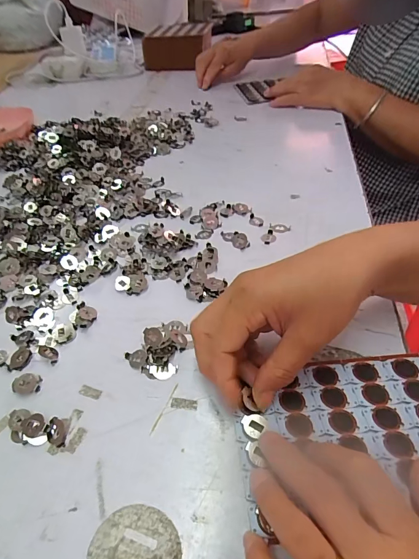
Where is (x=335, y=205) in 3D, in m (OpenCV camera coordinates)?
(0.152, -0.089, 0.446)

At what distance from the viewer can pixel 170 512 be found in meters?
0.200

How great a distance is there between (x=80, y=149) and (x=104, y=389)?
0.439m

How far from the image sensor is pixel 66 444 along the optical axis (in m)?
0.229

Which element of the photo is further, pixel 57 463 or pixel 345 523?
pixel 57 463

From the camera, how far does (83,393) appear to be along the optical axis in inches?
10.22

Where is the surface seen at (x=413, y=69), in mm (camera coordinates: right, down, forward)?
(322, -329, 606)

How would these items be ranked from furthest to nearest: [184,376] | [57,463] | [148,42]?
[148,42] → [184,376] → [57,463]

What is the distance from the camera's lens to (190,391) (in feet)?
0.849

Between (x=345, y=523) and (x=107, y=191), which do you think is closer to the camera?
(x=345, y=523)

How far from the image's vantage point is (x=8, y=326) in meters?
0.309

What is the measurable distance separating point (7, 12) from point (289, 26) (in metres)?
0.845

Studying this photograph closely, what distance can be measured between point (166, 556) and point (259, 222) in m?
0.332

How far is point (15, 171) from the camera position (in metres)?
0.538

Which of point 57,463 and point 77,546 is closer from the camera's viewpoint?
point 77,546

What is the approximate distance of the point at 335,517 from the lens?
0.169m

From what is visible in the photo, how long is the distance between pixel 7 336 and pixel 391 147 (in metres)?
0.634

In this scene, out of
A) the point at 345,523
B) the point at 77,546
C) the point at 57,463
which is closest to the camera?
the point at 345,523

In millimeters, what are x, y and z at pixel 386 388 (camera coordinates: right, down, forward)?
(130, 81, 258)

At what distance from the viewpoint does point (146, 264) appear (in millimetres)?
364

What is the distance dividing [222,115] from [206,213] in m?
0.322

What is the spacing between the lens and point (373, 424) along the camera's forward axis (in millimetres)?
237

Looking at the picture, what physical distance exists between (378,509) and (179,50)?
3.209 ft
